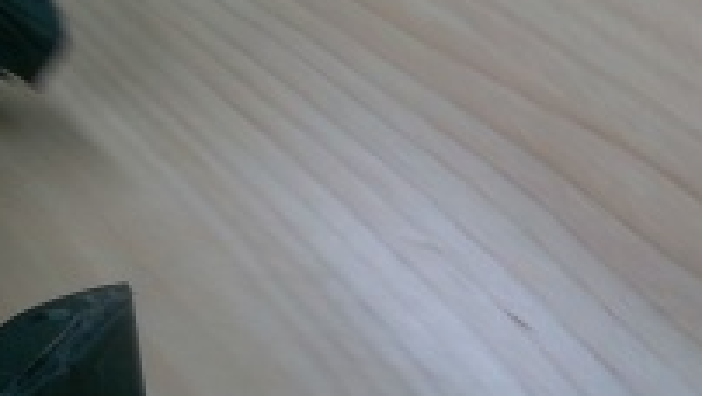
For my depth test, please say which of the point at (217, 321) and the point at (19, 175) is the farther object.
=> The point at (19, 175).
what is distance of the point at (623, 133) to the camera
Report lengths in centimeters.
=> 16.0 centimetres.
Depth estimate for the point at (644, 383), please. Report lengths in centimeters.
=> 12.7 centimetres.
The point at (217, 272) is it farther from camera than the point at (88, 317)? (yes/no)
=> Yes.
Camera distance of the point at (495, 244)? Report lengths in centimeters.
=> 15.0 centimetres.
